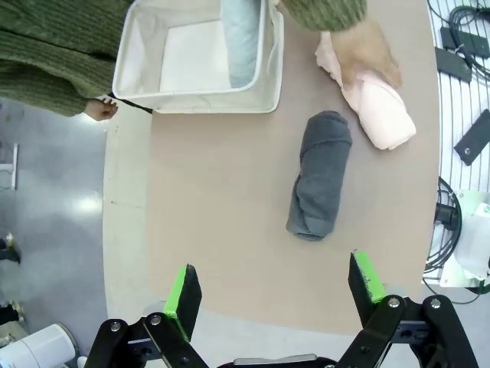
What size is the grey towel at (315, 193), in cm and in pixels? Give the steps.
Physical size ≈ 20.8 cm
Endpoints: (307, 239), (332, 111)
Size in pixels = √((332 - 307)² + (239 - 111)²) = 130 px
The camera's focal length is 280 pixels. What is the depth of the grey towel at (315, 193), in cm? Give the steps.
Depth = focal length · physical size / size in pixels = 280 · 20.8 / 130 = 44.8 cm
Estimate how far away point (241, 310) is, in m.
0.544
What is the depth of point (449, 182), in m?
0.524
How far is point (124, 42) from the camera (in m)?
0.456
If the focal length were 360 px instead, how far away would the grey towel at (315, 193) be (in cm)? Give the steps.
Depth = focal length · physical size / size in pixels = 360 · 20.8 / 130 = 57.6 cm
